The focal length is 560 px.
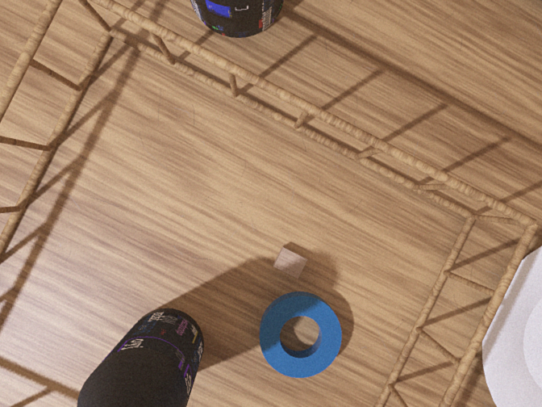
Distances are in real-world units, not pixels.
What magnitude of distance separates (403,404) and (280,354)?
0.315 feet

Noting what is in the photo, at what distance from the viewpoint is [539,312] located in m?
0.441

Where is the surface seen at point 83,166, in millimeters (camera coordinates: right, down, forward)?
(-141, -28, 432)

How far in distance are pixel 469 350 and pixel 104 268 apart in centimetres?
27.0

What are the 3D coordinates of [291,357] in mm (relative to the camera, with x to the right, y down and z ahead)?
(16, 116, 421)

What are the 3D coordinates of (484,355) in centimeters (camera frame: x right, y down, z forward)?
(16.7, 11.9, 42.9)

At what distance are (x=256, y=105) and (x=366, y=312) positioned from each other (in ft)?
0.601

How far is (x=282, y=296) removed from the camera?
0.433m

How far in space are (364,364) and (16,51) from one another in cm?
35.8

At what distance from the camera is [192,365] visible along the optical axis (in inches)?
14.29

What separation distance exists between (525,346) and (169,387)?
0.965ft

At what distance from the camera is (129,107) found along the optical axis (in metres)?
0.432

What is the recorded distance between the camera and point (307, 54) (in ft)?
1.427

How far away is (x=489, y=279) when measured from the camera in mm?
444

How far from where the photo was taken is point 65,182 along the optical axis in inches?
17.00

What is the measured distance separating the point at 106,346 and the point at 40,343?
4.9 centimetres

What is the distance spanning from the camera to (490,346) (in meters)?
0.430

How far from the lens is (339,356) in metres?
0.441
